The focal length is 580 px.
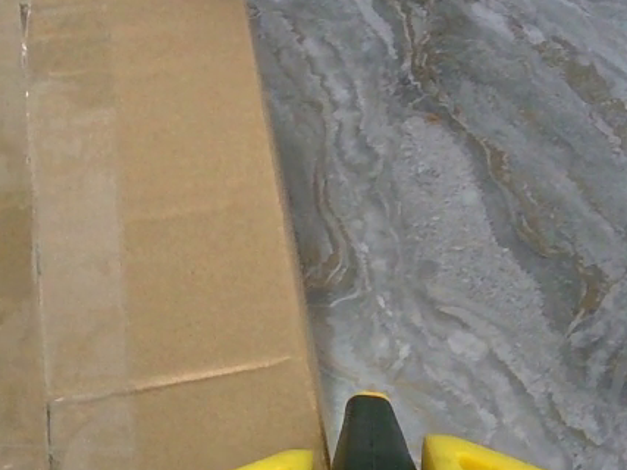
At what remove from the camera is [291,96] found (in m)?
0.373

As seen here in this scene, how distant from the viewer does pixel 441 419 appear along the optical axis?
12.32 inches

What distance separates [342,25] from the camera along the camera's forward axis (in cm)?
39.1

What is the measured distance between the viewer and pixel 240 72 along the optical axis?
0.601 ft

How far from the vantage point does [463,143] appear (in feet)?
1.203

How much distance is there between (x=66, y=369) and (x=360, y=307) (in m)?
0.201

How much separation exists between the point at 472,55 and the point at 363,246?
0.158 metres

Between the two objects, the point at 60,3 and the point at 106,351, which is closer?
the point at 106,351

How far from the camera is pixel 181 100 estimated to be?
17.9 cm

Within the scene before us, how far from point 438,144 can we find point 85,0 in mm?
234

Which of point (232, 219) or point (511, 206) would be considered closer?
point (232, 219)

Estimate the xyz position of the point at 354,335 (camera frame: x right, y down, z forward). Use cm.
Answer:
(2.4, 5.8, 32.7)

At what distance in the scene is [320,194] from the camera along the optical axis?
353 millimetres

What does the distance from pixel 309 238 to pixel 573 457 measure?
19.7cm

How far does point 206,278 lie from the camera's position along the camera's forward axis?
164mm

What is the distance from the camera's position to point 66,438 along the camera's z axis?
0.146 meters

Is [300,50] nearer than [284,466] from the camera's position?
No

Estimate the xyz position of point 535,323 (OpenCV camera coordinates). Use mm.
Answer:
(132, 53, 331)

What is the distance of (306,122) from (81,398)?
9.91 inches

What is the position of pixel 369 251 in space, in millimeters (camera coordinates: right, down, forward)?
(34, 10, 342)

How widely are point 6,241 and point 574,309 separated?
29.9 cm

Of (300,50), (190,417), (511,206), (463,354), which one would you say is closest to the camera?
(190,417)

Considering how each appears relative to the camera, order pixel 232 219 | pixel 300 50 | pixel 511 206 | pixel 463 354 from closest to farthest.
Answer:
pixel 232 219 < pixel 463 354 < pixel 511 206 < pixel 300 50
